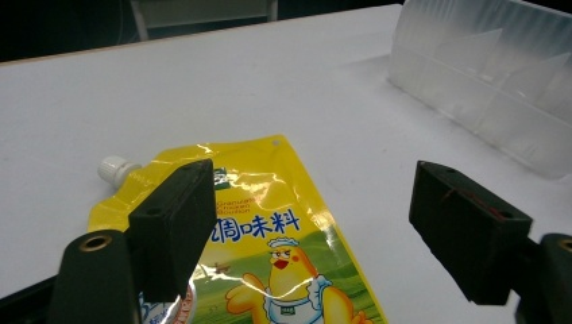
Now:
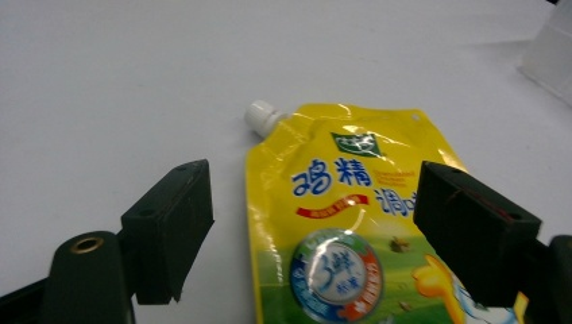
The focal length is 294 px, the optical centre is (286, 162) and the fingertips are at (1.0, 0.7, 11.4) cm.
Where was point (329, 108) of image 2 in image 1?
[188, 150]
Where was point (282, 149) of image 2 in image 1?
[133, 197]
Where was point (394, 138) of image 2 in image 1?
[249, 167]
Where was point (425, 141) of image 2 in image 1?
[279, 164]
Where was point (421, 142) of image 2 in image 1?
[275, 166]
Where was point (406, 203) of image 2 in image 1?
[243, 227]
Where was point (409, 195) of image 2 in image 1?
[250, 219]
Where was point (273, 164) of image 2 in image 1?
[121, 214]
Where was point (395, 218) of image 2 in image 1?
[224, 244]
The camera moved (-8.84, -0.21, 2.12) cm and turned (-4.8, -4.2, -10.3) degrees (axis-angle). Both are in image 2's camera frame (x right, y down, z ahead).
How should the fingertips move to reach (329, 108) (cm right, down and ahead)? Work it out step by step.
In image 1: (188, 150)
Lens distortion: small
Corrected for the turn = (188, 150) rotated by (4.8, 4.2, 10.3) degrees = (216, 111)
Parallax in x = 216 - 329 = -113 px
Pixels from centre = 216 - 286 = -70 px
Depth = (focal length * move right - pixels from centre * move ahead) / parallax = (294 * (-8.84) - (-70) * 2.12) / (-113) = (-2598.96 - (-148.4)) / (-113) = -2450.56 / (-113) = 21.7 cm
Right of the camera = (x - centre x) * depth / focal length = (329 - 286) * 21.7 / 294 = 3.2 cm
Down from the camera = (y - centre y) * depth / focal length = (108 - 162) * 21.7 / 294 = -4.0 cm
Offset = (right, down, depth) - fingertips = (3.2, -4.0, 21.7) - (1.0, 0.7, 11.4) = (2.2, -4.7, 10.3) cm
Between the fingers? no
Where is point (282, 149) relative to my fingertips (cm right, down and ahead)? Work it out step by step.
In image 1: (133, 197)
Lens distortion: small
Corrected for the turn = (133, 197) rotated by (4.8, 4.2, 10.3) degrees = (158, 147)
Parallax in x = 158 - 282 = -124 px
Pixels from centre = 158 - 286 = -128 px
Depth = (focal length * move right - pixels from centre * move ahead) / parallax = (294 * (-8.84) - (-128) * 2.12) / (-124) = (-2598.96 - (-271.36)) / (-124) = -2327.6 / (-124) = 18.8 cm
Right of the camera = (x - centre x) * depth / focal length = (282 - 286) * 18.8 / 294 = -0.3 cm
Down from the camera = (y - centre y) * depth / focal length = (149 - 162) * 18.8 / 294 = -0.8 cm
Offset = (right, down, depth) - fingertips = (-0.3, -0.8, 18.8) - (1.0, 0.7, 11.4) = (-1.3, -1.5, 7.4) cm
Between the fingers? no
